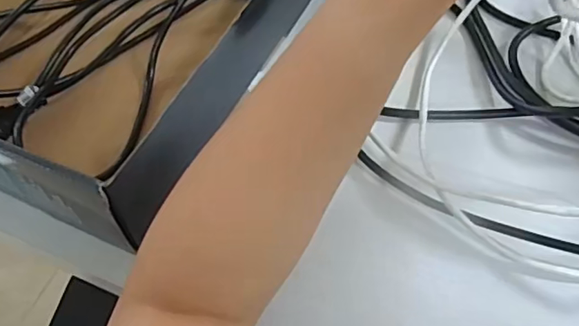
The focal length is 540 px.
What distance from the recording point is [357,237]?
0.347m

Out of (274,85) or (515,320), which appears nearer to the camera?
(274,85)

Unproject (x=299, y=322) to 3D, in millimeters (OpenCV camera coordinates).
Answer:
(5, 89, 317)

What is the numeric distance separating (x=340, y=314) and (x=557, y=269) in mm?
124

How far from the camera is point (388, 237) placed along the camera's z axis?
1.131 ft

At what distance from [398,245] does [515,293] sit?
68 millimetres

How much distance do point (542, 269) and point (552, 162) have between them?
9.2 cm

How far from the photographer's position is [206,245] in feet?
0.825

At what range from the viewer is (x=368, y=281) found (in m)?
0.331

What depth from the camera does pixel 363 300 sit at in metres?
0.325

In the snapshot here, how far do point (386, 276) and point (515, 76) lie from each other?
0.190 meters

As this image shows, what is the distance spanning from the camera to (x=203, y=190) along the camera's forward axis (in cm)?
25.0

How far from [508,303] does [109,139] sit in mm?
293

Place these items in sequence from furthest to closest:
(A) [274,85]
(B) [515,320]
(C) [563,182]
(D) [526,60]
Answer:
(D) [526,60]
(C) [563,182]
(B) [515,320]
(A) [274,85]

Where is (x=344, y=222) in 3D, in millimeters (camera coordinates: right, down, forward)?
(34, 37, 354)

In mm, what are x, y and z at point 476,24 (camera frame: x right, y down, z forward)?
(150, -113, 442)

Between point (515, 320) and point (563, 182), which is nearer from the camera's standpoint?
point (515, 320)

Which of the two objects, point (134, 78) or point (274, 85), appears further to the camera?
point (134, 78)

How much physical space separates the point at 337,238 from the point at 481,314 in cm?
9.0

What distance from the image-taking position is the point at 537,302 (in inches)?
12.57

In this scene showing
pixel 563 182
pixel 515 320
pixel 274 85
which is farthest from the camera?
pixel 563 182

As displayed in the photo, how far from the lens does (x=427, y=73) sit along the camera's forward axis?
16.39 inches

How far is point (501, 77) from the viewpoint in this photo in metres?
0.413
